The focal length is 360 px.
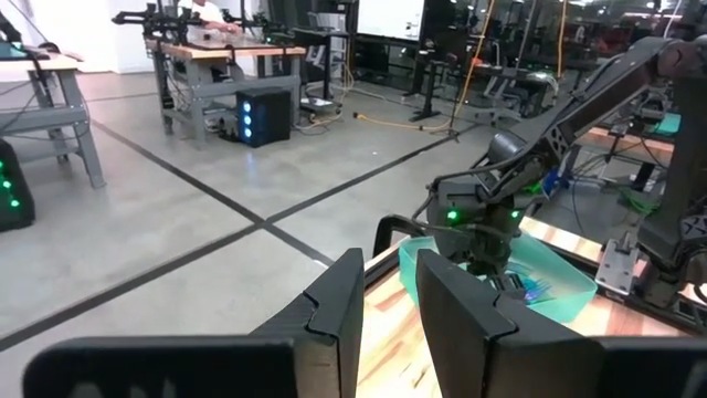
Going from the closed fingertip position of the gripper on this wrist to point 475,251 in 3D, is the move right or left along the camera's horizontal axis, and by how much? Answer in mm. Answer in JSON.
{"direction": "right", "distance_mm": 157}

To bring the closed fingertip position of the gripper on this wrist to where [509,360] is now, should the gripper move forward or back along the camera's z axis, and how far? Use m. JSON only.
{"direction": "back", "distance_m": 0.055}

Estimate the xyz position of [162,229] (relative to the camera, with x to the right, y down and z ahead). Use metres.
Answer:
(-1.136, 0.157, 2.080)

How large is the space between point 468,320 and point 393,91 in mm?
6036

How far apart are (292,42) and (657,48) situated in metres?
3.70

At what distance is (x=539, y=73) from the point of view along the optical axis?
3.73 m

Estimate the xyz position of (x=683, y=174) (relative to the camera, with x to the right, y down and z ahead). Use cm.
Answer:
(44.8, -3.9, 48.6)

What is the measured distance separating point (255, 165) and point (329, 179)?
25.62 inches

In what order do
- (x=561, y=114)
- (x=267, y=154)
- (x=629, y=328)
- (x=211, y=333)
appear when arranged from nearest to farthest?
(x=561, y=114) → (x=629, y=328) → (x=211, y=333) → (x=267, y=154)

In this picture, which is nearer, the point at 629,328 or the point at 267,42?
the point at 629,328

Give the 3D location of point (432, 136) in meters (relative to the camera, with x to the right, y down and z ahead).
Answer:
(0.870, -0.761, 4.135)

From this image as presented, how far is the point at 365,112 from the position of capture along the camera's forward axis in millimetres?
4847

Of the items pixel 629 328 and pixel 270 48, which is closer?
pixel 629 328

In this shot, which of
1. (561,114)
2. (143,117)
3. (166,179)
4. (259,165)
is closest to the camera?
(561,114)

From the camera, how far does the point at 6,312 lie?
147.8 centimetres

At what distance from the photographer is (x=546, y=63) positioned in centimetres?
403.8

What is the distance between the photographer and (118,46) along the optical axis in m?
4.88

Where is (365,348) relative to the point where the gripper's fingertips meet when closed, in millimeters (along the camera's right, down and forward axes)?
(0, 175, 364)

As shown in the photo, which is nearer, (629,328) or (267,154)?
(629,328)

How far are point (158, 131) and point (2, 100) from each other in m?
1.13

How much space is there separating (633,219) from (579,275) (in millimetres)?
2336

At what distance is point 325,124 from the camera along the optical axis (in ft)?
13.64

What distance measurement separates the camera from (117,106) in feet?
13.46

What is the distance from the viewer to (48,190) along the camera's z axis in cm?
236.2

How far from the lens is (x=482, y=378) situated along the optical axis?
0.06 m

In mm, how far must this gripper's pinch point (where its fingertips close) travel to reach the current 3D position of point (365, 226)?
2217

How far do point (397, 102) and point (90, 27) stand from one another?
13.901 feet
